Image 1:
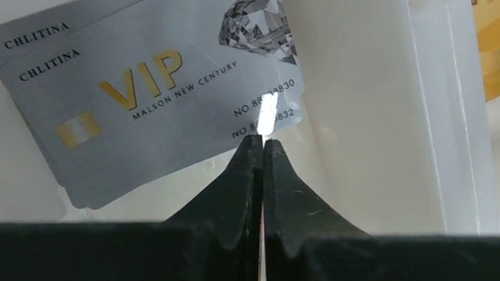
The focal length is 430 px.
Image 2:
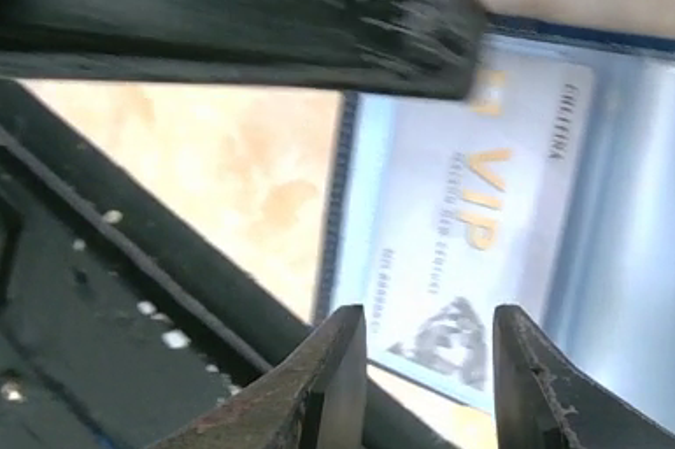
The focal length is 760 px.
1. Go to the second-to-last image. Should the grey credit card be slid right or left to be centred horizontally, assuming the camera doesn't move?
right
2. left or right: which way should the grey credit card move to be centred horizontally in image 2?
left
